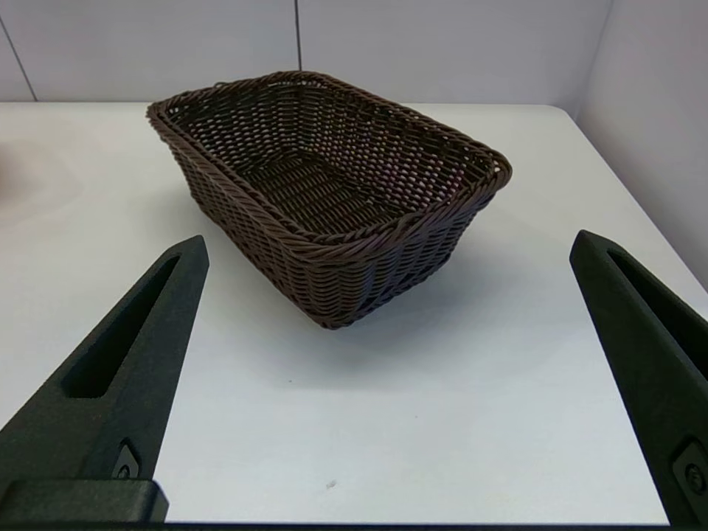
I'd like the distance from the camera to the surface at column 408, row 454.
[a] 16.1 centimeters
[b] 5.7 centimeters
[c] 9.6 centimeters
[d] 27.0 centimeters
[d] 27.0 centimeters
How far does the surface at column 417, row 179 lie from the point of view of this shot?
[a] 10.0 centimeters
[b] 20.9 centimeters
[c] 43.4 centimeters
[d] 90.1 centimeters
[c] 43.4 centimeters
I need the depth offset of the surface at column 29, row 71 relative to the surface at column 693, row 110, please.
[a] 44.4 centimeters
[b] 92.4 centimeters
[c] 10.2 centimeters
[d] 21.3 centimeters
[d] 21.3 centimeters
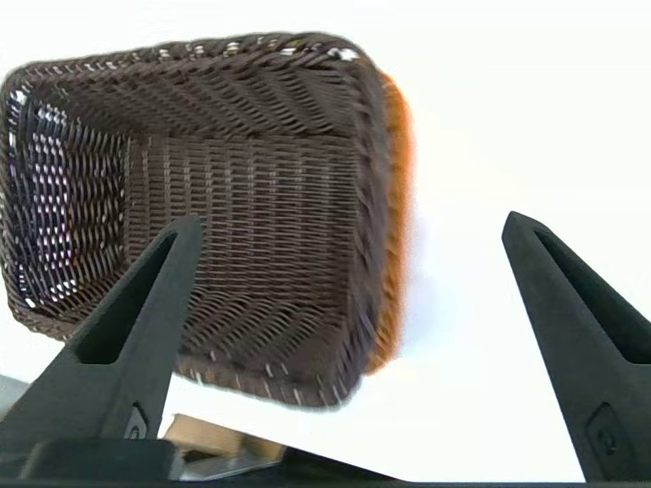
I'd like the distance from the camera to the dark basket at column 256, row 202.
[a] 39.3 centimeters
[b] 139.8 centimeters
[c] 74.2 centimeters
[a] 39.3 centimeters
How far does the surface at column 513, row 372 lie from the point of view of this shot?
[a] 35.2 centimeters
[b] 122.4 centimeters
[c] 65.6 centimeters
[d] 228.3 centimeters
[a] 35.2 centimeters
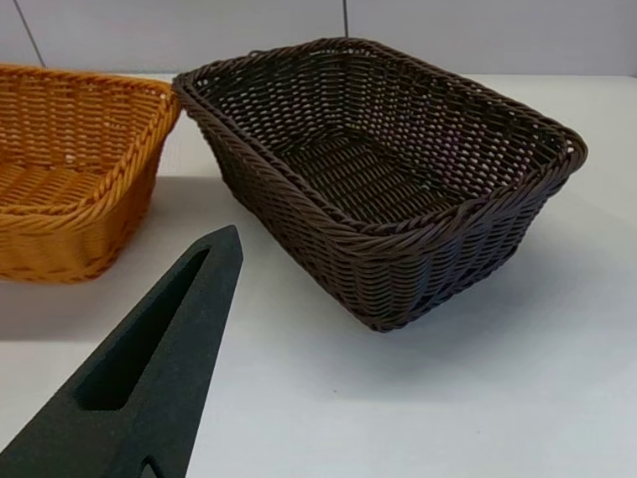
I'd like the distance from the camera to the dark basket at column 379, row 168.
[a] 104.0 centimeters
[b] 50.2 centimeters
[b] 50.2 centimeters
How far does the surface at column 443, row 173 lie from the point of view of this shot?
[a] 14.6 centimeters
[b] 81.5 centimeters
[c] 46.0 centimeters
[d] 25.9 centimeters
[c] 46.0 centimeters
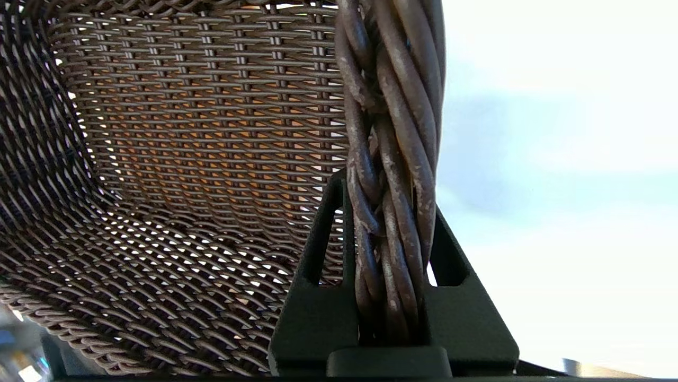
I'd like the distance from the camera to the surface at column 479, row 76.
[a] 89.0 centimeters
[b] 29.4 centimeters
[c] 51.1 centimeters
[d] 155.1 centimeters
[b] 29.4 centimeters
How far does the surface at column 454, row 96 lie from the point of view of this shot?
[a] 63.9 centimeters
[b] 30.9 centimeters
[b] 30.9 centimeters
